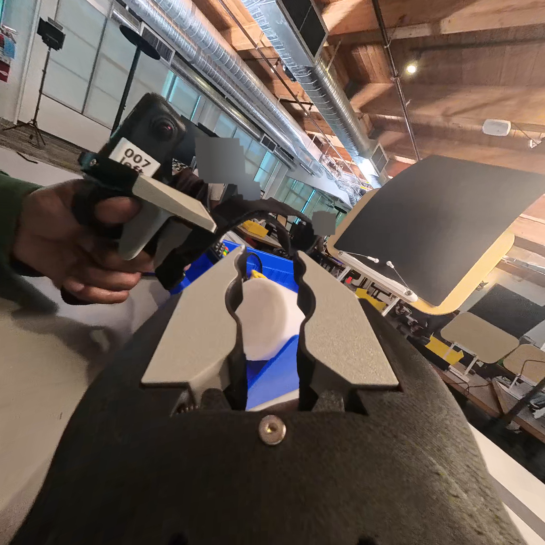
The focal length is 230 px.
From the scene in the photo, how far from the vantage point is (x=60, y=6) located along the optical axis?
4.04 metres

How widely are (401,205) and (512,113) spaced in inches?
132.65

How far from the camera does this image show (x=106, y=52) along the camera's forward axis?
4643 millimetres

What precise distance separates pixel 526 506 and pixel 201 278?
0.52 m

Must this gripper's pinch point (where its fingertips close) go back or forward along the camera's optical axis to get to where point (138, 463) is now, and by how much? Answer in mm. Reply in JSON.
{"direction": "back", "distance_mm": 108}

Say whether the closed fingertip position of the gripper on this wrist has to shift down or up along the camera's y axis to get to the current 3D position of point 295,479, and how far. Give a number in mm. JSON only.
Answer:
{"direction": "down", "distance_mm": 55}

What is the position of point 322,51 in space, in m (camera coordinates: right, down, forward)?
(0.586, -2.620, 2.707)

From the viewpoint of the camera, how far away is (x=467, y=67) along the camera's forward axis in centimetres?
259.1

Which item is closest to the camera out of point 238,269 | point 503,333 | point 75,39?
point 238,269

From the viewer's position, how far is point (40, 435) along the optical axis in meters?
0.13

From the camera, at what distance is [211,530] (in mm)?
38

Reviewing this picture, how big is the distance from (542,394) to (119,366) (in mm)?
2191

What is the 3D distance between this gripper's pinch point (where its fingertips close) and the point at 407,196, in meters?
0.59

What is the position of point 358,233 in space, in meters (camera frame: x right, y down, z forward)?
(0.231, -0.104, 0.611)

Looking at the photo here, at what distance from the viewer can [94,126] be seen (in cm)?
484.2

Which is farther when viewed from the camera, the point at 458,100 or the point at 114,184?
the point at 458,100

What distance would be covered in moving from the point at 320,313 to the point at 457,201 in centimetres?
62.9

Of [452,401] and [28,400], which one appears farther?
[28,400]

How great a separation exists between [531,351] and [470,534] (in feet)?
6.76

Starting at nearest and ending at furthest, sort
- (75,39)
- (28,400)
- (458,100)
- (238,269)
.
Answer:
(238,269) → (28,400) → (458,100) → (75,39)

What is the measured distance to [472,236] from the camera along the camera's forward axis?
18.54 inches

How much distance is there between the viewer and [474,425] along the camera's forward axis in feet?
4.14

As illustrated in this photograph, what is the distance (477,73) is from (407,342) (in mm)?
4098

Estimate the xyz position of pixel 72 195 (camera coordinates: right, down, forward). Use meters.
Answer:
(-0.148, -0.057, 0.169)

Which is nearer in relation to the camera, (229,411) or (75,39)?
(229,411)

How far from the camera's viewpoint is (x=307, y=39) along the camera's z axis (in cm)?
232.0

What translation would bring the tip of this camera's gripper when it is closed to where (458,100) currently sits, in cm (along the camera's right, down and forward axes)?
(230.5, -211.6, 267.9)
